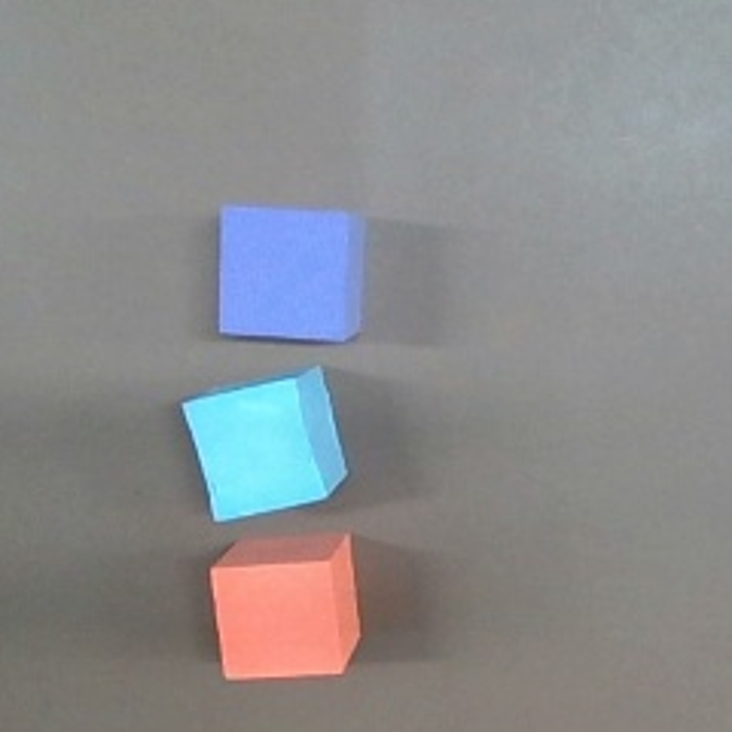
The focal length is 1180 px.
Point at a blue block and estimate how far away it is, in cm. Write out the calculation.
Pixel: (266, 443)
Opposite edges: (200, 462), (336, 431)
Span in the image = √((336 - 200)² + (462 - 431)²) = 139 px
Physical span ≈ 7.0 cm
Distance = focal length · physical span / span in the image = 1180 · 7.0 / 139 = 59.4 cm
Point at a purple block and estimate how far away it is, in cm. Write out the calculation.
Pixel: (291, 276)
Opposite edges: (218, 274), (364, 274)
Span in the image = 364 - 218 = 146 px
Physical span ≈ 6.9 cm
Distance = focal length · physical span / span in the image = 1180 · 6.9 / 146 = 55.8 cm
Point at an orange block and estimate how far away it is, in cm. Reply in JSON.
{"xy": [282, 608], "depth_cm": 59.7}
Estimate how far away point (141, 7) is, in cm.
58.5
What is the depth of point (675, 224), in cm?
59.9
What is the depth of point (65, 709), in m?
0.684
